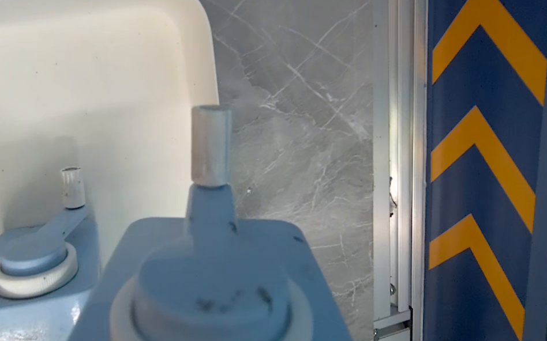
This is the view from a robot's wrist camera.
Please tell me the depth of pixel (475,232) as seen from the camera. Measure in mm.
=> Roughly 347 mm
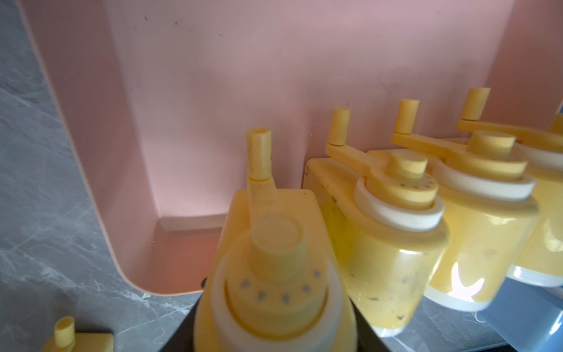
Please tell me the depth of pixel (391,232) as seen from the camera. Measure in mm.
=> Roughly 79 mm
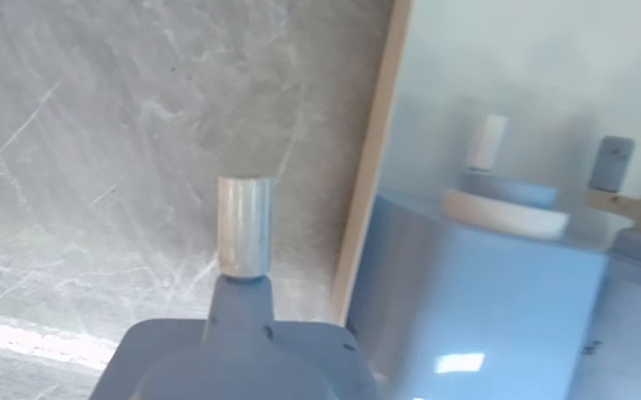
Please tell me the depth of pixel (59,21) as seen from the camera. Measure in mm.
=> Roughly 191 mm
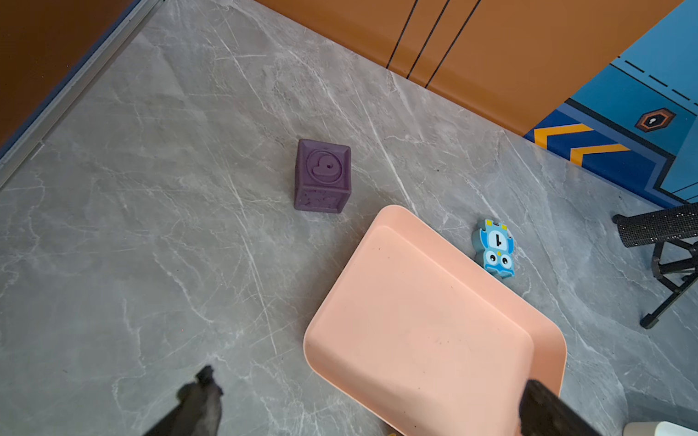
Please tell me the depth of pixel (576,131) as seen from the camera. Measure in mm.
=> Roughly 499 mm
